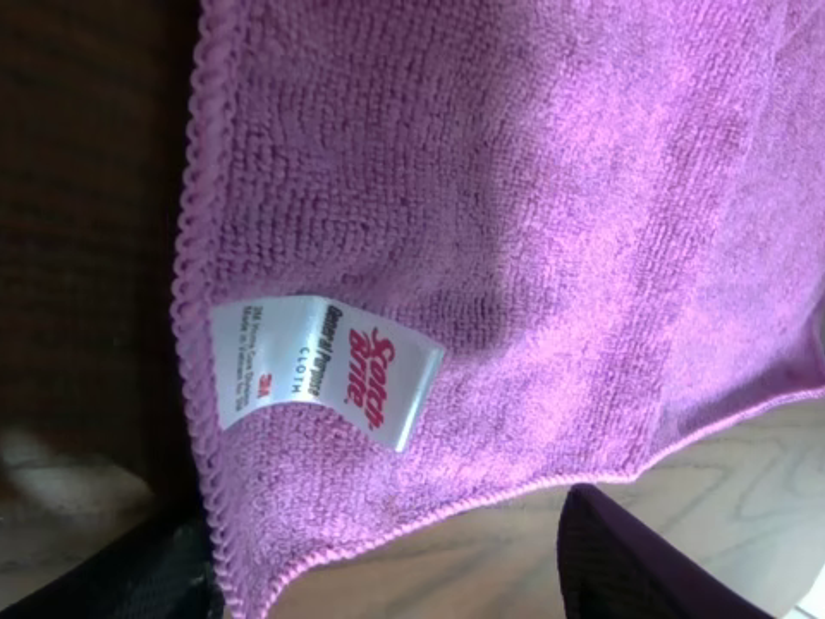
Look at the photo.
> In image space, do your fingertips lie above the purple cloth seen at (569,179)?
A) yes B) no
B) no
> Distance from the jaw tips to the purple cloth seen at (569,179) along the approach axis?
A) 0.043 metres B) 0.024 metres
A) 0.043 metres
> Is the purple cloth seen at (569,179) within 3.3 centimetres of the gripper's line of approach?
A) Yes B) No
B) No
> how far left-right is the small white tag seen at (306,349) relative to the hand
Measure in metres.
Left: 0.012 metres.
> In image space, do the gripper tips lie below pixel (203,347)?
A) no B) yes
B) yes
